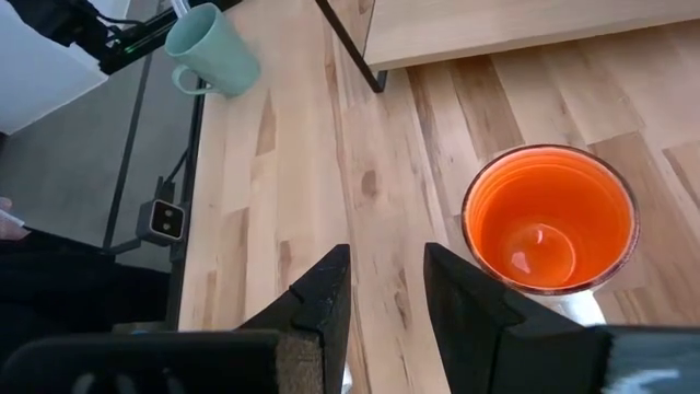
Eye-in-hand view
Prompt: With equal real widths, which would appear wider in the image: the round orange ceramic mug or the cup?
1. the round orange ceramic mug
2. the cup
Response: 1. the round orange ceramic mug

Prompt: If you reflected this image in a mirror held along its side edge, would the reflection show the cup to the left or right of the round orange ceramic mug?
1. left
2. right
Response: 2. right

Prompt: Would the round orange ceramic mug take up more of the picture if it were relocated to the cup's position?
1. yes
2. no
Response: 2. no

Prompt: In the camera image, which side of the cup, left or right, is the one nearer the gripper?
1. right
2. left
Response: 1. right

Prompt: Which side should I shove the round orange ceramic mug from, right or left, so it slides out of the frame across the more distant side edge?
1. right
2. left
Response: 1. right

